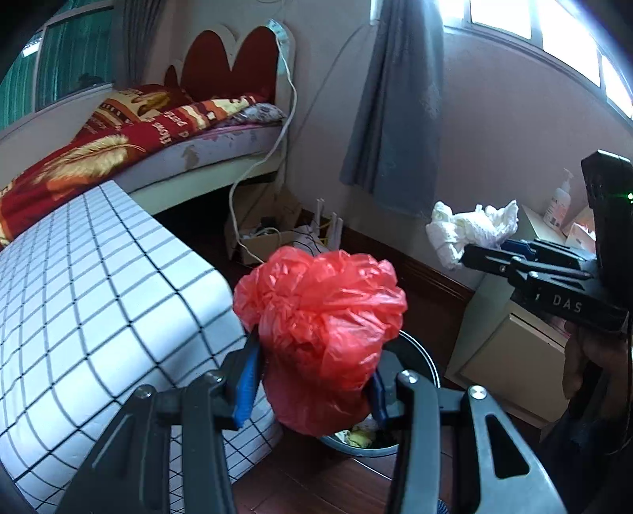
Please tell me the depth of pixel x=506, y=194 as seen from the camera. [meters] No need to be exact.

0.53 m

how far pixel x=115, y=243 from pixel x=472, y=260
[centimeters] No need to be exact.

35 cm

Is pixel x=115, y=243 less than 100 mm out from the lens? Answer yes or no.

No

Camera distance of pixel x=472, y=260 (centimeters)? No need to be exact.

15 cm

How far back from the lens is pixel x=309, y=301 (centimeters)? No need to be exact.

9 cm

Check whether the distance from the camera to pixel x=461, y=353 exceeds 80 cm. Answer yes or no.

No

